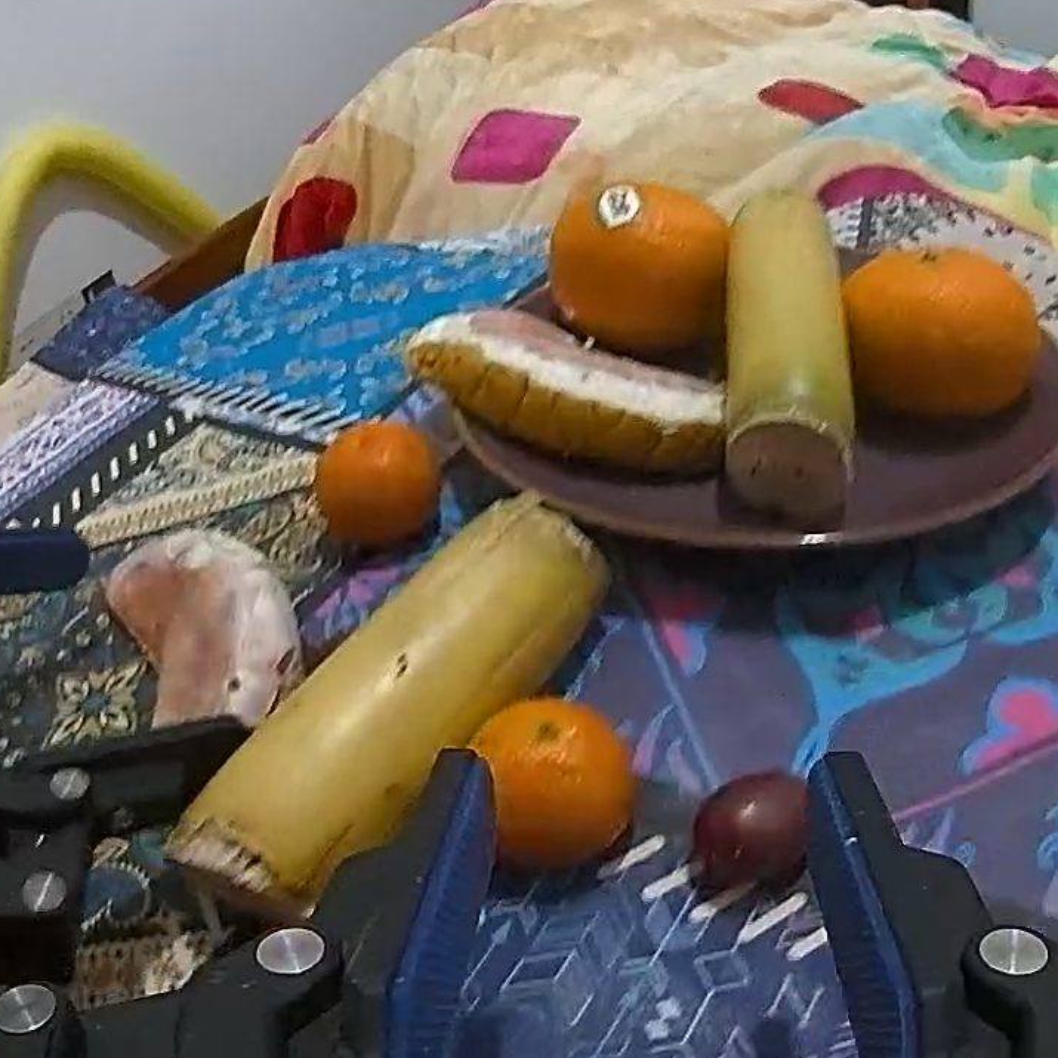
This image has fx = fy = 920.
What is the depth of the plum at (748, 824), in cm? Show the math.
Real span ≈ 2.1 cm
Endpoints: (746, 774), (752, 888)
Apparent span = √((752 − 746)² + (888 − 774)²) = 114 px
Depth = focal length × real span ÷ apparent span = 920 × 2.1 ÷ 114 = 16.9 cm
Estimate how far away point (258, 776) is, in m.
0.154
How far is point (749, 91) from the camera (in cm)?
62.5
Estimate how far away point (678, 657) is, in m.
0.212
